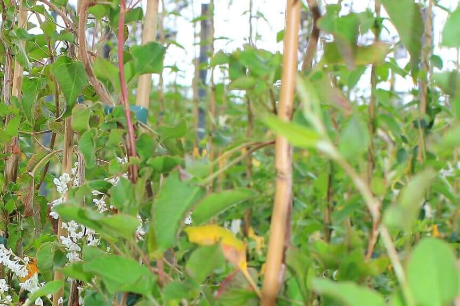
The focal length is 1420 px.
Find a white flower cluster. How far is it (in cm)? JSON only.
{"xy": [72, 228], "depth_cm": 157.6}
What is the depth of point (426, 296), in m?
0.933
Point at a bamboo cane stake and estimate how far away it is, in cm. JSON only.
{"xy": [282, 191], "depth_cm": 118.7}
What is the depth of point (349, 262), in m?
1.165
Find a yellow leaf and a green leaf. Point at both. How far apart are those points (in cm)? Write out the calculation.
Yellow leaf: at (225, 245), depth ≈ 120.4 cm
Green leaf: at (401, 13), depth ≈ 117.1 cm
Gap in the image plane ≈ 23.5 cm
Depth gap = 120.4 − 117.1 = 3.3 cm
Distance = √(gap in the image plane² + depth gap²) = √(23.5² + 3.3²) = 23.7 cm
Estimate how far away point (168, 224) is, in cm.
119.5
